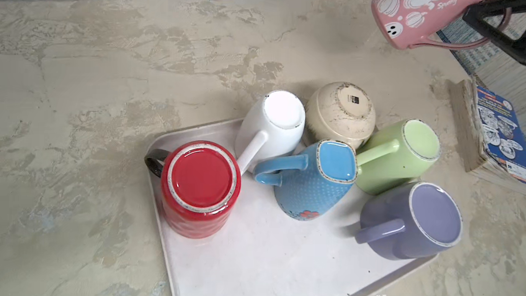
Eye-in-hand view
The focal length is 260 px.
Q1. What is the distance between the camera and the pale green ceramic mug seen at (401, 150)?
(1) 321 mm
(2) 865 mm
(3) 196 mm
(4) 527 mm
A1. 1

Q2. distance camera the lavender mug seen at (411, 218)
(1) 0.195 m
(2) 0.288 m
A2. 2

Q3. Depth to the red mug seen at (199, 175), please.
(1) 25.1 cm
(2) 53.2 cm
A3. 1

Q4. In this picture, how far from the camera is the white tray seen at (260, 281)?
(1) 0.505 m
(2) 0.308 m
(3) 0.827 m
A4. 2

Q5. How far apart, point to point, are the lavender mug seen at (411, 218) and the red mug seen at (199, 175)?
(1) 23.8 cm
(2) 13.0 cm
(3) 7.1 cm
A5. 1

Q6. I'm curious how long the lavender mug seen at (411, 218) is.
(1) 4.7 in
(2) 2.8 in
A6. 1

